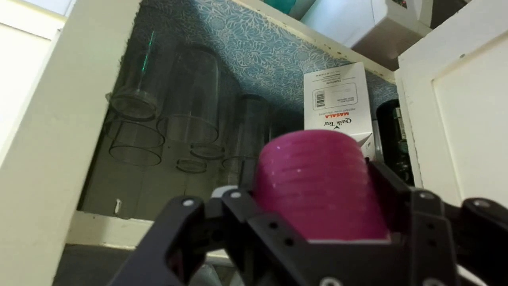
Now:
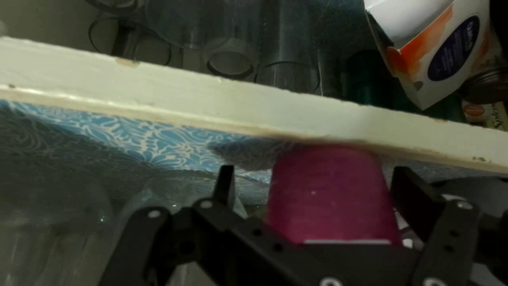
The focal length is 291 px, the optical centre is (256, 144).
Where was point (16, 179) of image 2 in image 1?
[75, 263]
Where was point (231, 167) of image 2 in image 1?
on the gripper
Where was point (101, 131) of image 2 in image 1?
hidden
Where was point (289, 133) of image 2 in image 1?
hidden
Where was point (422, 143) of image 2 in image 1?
hidden
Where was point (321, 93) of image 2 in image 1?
hidden
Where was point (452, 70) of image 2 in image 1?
hidden
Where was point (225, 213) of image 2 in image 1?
on the gripper
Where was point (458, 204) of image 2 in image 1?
on the gripper
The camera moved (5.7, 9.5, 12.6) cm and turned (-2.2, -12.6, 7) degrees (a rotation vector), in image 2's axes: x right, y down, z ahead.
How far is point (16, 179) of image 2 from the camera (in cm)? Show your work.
Same point in image 1: (75, 263)
Lens distortion: small
Without the rotation = (75, 263) rotated by (2.2, 12.6, -7) degrees = (169, 255)
Disparity in x = 169 - 16 = 153 px
Pixels from centre = 169 - 256 = -87 px
Depth = (focal length × move right - pixels from centre × move ahead) / disparity = (291 × 5.7 - (-87) × 12.6) / 153 = (1658.7 - (-1096.2)) / 153 = 2754.9 / 153 = 18.0 cm
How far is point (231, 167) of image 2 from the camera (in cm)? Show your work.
Same point in image 1: it moves with the camera, so can't triangulate
Depth by eye ≈ 15.0 cm
